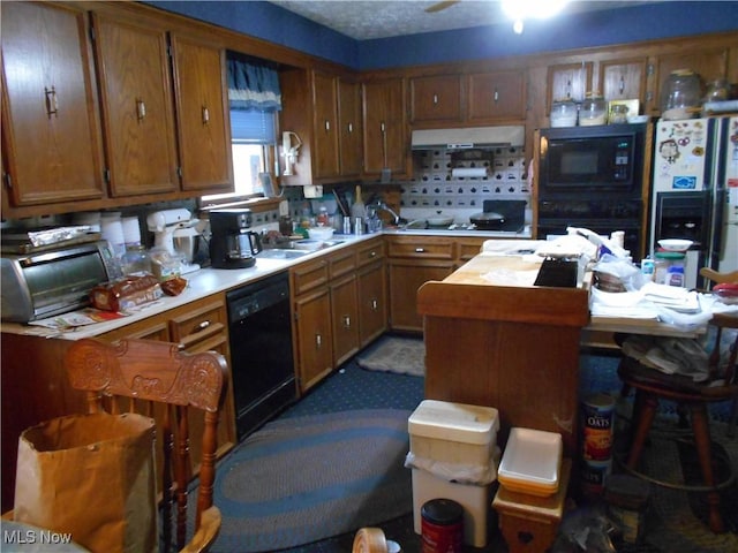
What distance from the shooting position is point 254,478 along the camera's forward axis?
104 inches

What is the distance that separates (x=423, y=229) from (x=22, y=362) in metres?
3.16

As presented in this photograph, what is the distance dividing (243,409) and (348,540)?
99 centimetres

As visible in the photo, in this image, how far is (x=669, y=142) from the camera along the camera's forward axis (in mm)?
3670

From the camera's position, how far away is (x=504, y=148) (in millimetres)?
4586

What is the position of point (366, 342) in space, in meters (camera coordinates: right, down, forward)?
(-0.02, 0.52, 4.39)

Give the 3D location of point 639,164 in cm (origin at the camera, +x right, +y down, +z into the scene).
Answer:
(182, -76, 380)

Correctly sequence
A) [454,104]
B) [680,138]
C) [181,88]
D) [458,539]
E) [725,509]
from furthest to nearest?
1. [454,104]
2. [680,138]
3. [181,88]
4. [725,509]
5. [458,539]

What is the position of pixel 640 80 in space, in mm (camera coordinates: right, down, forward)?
(1943, -1407, 4035)

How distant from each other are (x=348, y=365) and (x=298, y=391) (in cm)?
68

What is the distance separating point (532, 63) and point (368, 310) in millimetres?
2264

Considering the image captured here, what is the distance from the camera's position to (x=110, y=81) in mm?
2488

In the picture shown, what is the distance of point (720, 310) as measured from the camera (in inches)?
81.7

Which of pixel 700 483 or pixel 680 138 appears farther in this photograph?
pixel 680 138

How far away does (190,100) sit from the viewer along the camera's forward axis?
117 inches

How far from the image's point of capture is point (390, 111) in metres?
4.77

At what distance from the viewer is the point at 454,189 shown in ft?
16.3

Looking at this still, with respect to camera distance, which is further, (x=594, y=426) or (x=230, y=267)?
(x=230, y=267)

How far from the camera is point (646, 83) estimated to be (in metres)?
4.02

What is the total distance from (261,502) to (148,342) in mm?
1330

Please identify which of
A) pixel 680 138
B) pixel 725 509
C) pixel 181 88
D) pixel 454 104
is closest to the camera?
pixel 725 509

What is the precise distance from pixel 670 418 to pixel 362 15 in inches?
129

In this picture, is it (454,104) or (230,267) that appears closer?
(230,267)
